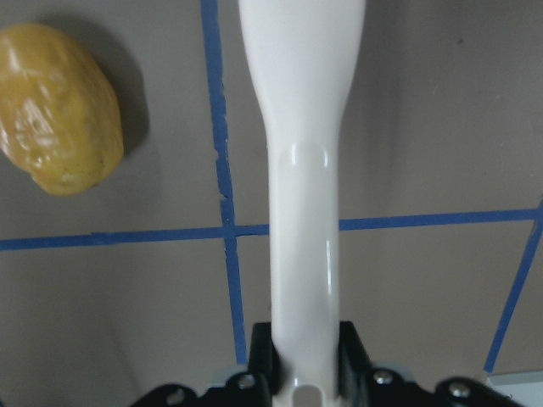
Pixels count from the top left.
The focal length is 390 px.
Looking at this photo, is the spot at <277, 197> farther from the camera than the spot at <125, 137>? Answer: No
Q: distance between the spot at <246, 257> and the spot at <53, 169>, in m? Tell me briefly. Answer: It comes to 0.151 m.
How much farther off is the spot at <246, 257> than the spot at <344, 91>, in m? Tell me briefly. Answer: Around 0.187 m deeper.
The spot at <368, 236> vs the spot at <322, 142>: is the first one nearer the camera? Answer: No
